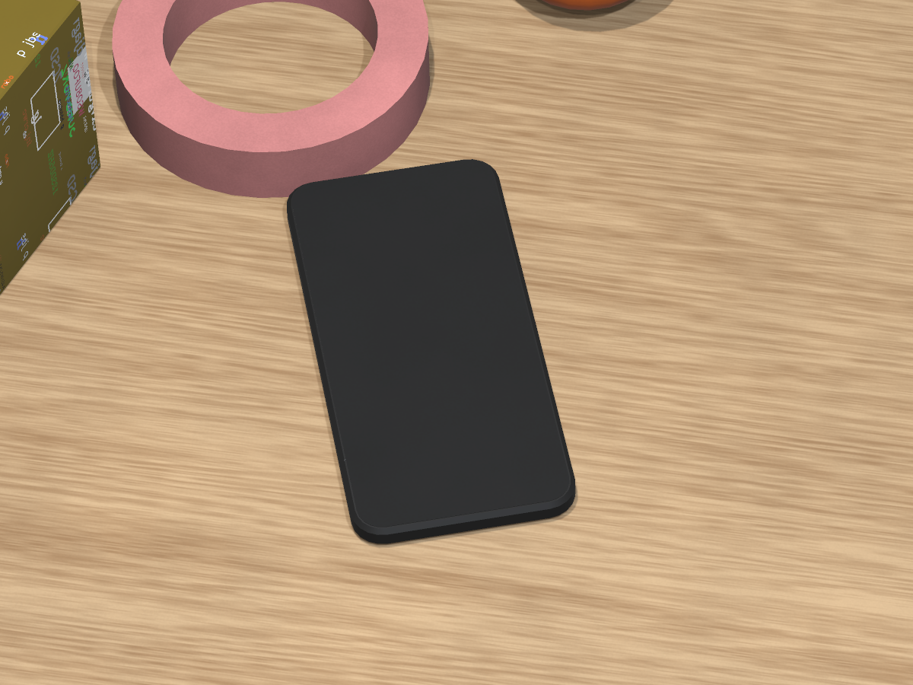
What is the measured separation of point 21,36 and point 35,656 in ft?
0.69

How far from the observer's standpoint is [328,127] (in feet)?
4.86

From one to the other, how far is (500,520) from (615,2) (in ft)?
0.74

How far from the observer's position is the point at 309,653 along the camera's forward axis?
54.02 inches

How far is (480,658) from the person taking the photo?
1370 millimetres

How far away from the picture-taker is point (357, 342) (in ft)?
4.73

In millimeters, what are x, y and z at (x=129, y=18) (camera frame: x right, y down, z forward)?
(-116, -115, 1515)

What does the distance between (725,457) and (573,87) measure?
0.17 m

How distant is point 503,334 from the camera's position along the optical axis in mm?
1442

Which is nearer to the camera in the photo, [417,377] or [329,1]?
[417,377]

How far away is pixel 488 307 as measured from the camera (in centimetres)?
145.0

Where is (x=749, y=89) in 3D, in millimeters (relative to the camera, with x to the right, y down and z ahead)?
(104, -90, 1521)

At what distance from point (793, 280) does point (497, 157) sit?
0.12 meters

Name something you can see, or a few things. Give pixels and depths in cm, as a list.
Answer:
- phone (428,352): 143.8 cm

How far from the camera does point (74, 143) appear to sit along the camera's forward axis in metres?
1.48

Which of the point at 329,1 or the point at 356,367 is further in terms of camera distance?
the point at 329,1

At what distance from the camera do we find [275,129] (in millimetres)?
1481
